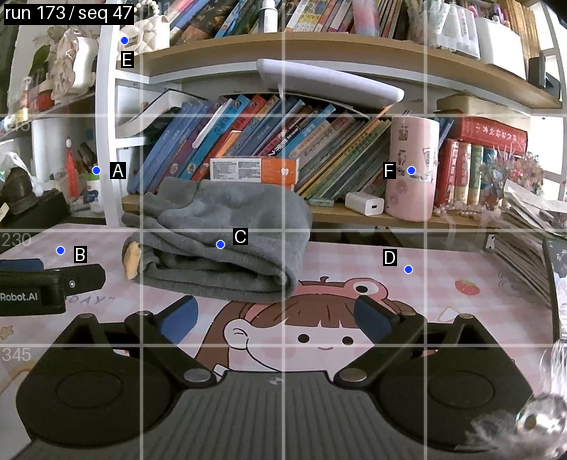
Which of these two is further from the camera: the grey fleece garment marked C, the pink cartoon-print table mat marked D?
Checking the grey fleece garment marked C against the pink cartoon-print table mat marked D, the farther from the camera turns out to be the pink cartoon-print table mat.

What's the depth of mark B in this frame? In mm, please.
Mark B appears at a camera distance of 352 millimeters.

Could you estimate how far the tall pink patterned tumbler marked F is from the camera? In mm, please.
The camera's distance to the tall pink patterned tumbler marked F comes out to 352 millimeters.

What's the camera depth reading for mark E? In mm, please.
Seen from the camera, mark E lies at a depth of 347 millimeters.

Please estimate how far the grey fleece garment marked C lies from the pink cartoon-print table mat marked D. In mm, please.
The Euclidean distance from the grey fleece garment marked C to the pink cartoon-print table mat marked D measures 241 millimeters.

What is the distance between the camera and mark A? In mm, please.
The depth of mark A is 613 millimeters.

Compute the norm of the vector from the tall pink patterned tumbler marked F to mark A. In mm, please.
Straight-line distance, the tall pink patterned tumbler marked F to mark A: 763 millimeters.

